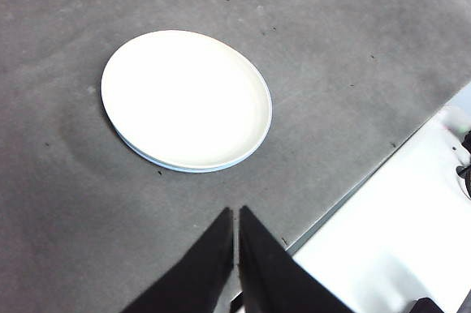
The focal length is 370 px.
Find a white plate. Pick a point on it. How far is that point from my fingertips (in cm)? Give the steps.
Where the fingertips would meet: at (239, 217), depth ~ 12.3 cm
White plate: at (186, 99), depth ~ 46.5 cm
Ahead = object depth - fingertip depth = 46.5 - 12.3 = 34.2 cm
Right of the fingertips ~ -6.5 cm
Down from the fingertips ~ -6.8 cm
Distance = sqrt(ahead**2 + right**2 + down**2) = sqrt(34.2**2 + (-6.5)**2 + (-6.8)**2) = 35.5 cm
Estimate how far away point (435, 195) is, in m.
0.48
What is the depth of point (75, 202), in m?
0.38
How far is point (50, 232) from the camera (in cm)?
36.0
